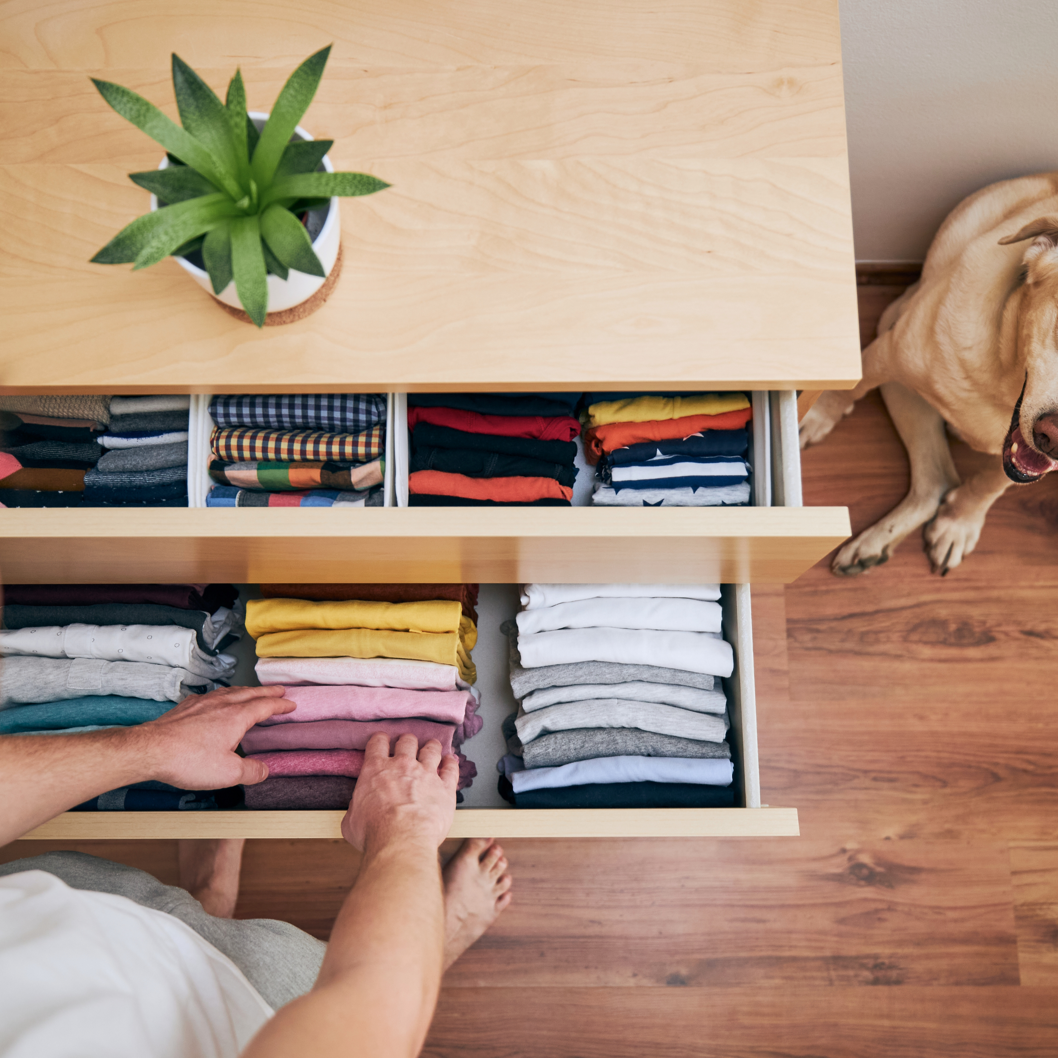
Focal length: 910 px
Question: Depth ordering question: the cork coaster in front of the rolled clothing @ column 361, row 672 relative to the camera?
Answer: yes

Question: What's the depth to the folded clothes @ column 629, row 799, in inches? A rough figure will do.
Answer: approximately 35 in

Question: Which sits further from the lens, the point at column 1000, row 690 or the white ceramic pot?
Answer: the point at column 1000, row 690

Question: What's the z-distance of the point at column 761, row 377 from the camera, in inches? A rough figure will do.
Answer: approximately 30 in

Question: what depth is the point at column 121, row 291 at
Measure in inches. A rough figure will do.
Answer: approximately 30 in

